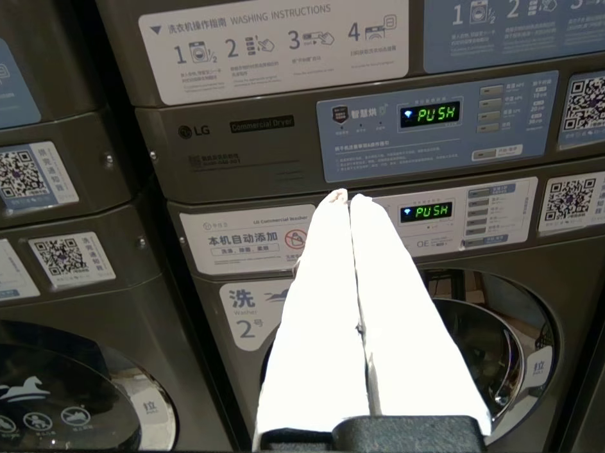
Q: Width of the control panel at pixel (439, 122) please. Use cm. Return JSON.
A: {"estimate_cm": 10}
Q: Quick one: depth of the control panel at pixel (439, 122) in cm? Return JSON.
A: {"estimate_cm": 50}
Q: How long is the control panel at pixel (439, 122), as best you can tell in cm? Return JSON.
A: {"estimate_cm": 28}
